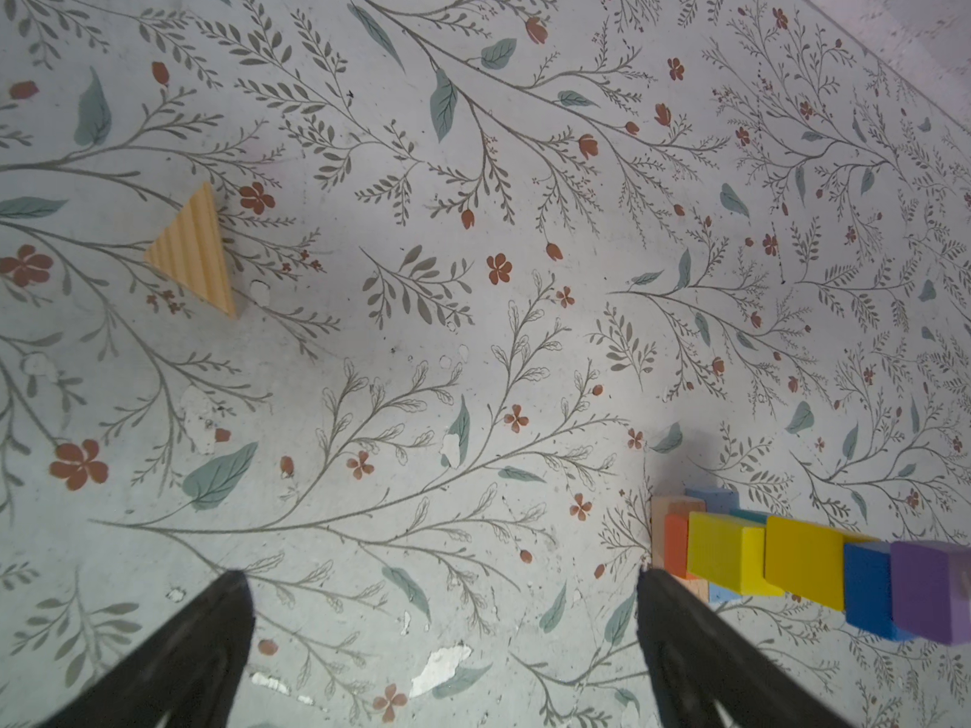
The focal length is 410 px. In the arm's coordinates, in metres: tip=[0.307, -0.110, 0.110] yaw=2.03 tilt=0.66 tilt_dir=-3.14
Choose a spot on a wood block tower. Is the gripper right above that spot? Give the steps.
Wood block tower: pixel (783, 561)
Going straight down, the gripper lands at: (371, 501)
Error right in the picture ~ 0.179 m
Error up in the picture ~ -0.026 m
Picture right, in the arm's axes = (cos(yaw), sin(yaw)) = (cos(2.03), sin(2.03)) = (-0.443, 0.896)
Picture up, in the arm's axes = (-sin(yaw), cos(yaw)) = (-0.896, -0.443)
Move = error right * picture right + error up * picture up = 0.179 * (-0.443, 0.896) + (-0.026) * (-0.896, -0.443) = (-0.056, 0.172) m
Goal = tip + move = (0.307, -0.110) + (-0.056, 0.172) = (0.251, 0.062) m
Length of the move = sqrt((-0.056)**2 + 0.172**2) = 0.181 m
Lined up (within 0.02 m)? 0.181 >= 0.02, so no
